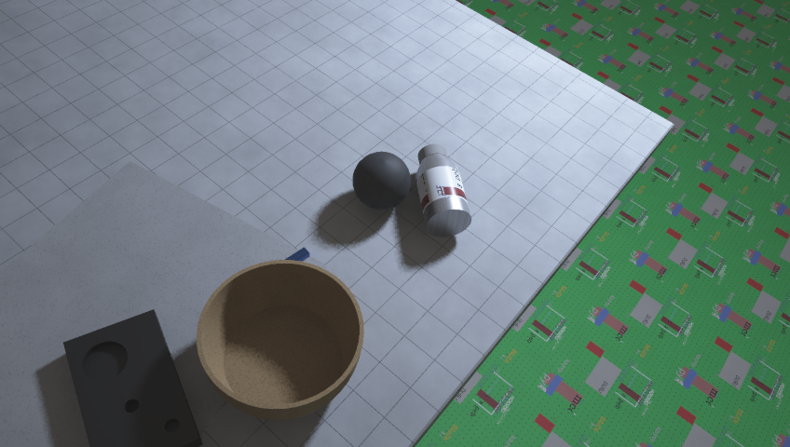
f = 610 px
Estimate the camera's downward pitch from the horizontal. 52 deg
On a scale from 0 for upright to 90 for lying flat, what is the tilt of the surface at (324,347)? 90 deg
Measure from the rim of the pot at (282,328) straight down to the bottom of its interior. 0.050 m
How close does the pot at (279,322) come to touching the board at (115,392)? 0.022 m
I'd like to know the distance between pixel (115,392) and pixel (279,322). 0.134 m
